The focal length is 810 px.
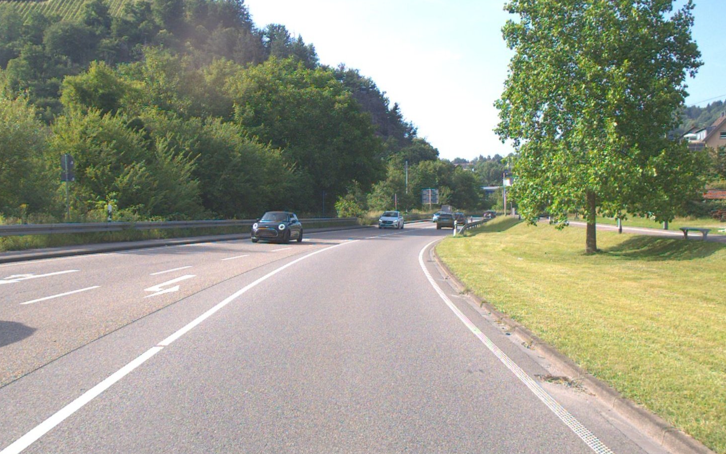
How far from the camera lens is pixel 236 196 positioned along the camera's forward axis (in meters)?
47.5

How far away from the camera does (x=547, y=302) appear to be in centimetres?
1314

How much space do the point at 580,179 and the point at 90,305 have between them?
2025 cm

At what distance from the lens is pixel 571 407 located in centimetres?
645

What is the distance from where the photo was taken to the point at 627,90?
28057mm

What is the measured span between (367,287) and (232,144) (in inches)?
1279

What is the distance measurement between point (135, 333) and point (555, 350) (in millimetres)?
5010

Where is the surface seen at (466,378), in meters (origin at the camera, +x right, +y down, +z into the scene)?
(0.97, 1.35, 7.58)

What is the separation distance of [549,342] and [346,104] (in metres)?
57.6

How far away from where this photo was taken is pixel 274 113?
209 ft

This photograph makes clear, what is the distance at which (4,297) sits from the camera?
13.1 metres

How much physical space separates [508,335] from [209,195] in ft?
119

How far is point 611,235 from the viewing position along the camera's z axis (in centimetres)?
3853

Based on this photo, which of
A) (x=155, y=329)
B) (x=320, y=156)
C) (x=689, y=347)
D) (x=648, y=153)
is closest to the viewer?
(x=689, y=347)

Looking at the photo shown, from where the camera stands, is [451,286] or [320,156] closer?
[451,286]

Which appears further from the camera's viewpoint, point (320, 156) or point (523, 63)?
point (320, 156)

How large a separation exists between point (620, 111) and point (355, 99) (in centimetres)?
4273

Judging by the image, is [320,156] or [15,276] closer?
[15,276]

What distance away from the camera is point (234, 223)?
1731 inches

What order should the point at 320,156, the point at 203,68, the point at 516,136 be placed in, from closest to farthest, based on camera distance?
the point at 516,136 < the point at 203,68 < the point at 320,156

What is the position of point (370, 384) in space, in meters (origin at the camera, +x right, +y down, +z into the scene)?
(0.06, 1.33, 7.15)

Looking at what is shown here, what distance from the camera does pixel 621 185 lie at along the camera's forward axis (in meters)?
28.1

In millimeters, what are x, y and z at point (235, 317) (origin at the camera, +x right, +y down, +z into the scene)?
(-1832, 1227, 11489)
